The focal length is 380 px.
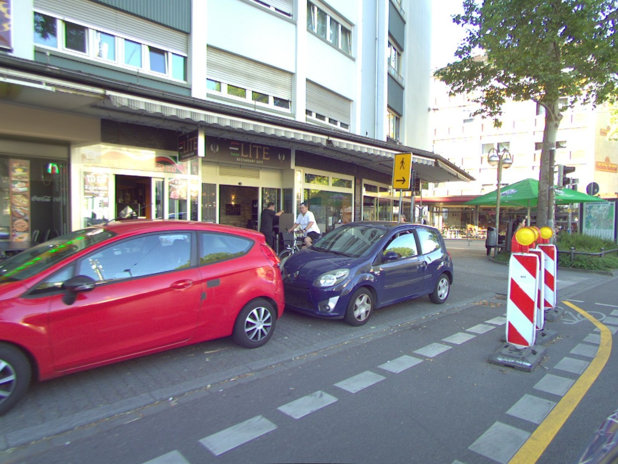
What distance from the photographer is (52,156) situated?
28.5ft

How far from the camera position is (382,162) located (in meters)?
15.2

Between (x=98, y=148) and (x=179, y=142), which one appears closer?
(x=98, y=148)

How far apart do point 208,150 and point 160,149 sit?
49.5 inches

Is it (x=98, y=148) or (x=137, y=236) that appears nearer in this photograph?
(x=137, y=236)

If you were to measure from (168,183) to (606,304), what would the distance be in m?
9.67

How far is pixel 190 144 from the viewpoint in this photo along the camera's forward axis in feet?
29.1

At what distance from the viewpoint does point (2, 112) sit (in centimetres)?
740

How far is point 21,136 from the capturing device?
298 inches

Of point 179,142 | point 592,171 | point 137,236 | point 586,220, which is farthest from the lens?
point 592,171

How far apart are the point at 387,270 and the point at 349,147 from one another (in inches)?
215

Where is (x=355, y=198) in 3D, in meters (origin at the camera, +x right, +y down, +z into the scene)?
(1.80, -1.27, 14.92)

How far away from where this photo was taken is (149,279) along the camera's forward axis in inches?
145

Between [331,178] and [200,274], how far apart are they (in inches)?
399

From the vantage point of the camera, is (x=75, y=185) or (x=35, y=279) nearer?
(x=35, y=279)

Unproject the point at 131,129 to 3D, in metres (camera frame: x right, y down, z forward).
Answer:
(-4.14, -2.29, 8.93)

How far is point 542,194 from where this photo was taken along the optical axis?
14.2 meters

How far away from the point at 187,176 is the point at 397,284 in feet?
20.6

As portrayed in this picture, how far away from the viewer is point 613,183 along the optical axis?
31.1m

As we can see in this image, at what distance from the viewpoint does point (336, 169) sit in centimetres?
1393

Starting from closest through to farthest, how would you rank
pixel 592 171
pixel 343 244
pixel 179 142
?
pixel 343 244 < pixel 179 142 < pixel 592 171

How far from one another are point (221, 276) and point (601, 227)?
1845cm

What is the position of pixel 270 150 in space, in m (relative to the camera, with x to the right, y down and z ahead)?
(-1.17, -2.35, 11.49)
